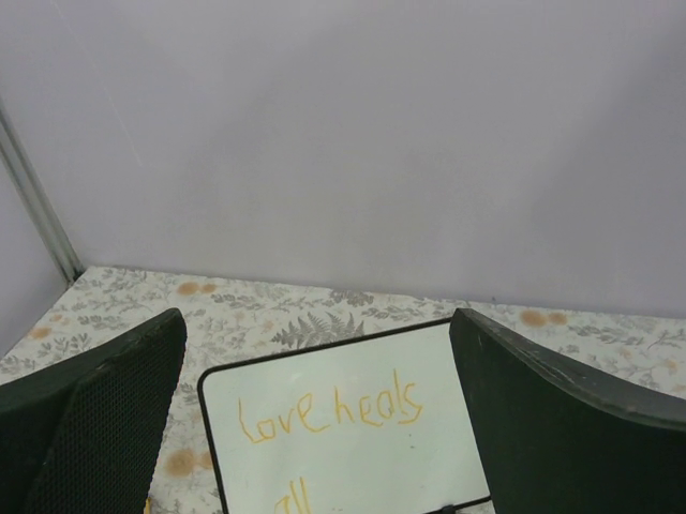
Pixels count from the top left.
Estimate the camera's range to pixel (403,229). 75.6 cm
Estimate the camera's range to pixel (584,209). 68.5 cm
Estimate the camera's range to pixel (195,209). 79.8 cm
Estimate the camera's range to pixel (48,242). 87.0 cm
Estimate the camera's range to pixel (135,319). 79.8 cm
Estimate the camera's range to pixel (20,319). 82.0 cm
